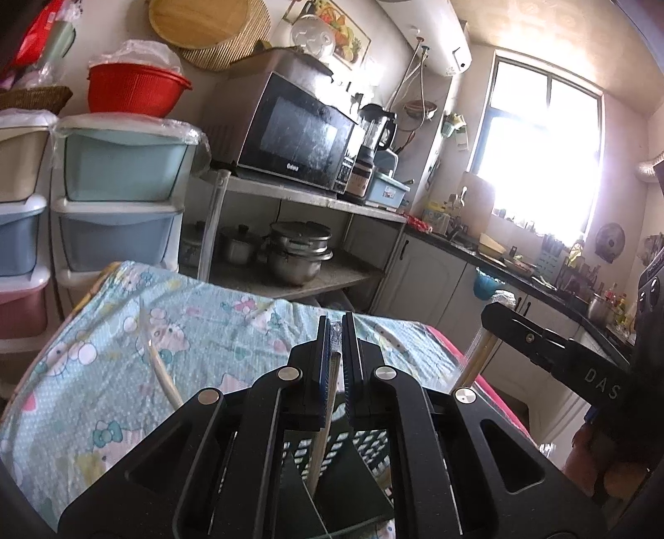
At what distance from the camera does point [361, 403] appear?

6.8 cm

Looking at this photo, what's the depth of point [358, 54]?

105.1 cm

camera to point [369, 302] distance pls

159.0 cm

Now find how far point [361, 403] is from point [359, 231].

160.7 cm

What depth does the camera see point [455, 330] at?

133.6 cm

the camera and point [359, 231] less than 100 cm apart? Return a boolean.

false

